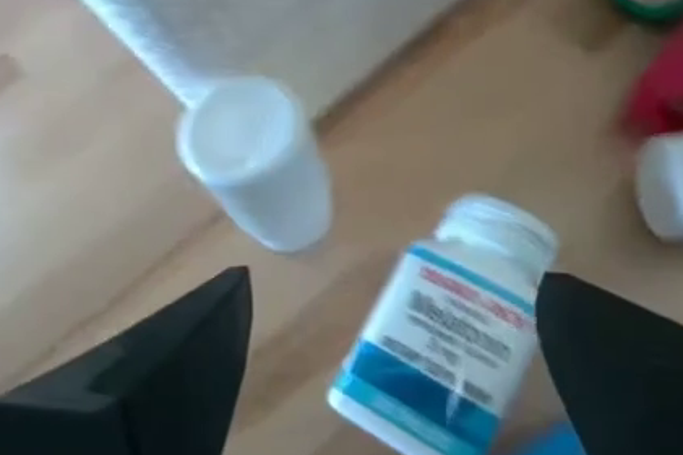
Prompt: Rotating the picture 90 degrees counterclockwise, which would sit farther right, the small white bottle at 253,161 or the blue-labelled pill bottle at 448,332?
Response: the blue-labelled pill bottle

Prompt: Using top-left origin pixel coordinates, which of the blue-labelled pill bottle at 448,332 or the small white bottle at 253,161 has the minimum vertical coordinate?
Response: the small white bottle

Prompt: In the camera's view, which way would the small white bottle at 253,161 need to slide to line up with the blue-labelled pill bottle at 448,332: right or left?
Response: right

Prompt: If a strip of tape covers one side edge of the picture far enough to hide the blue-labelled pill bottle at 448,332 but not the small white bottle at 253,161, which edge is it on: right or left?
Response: right

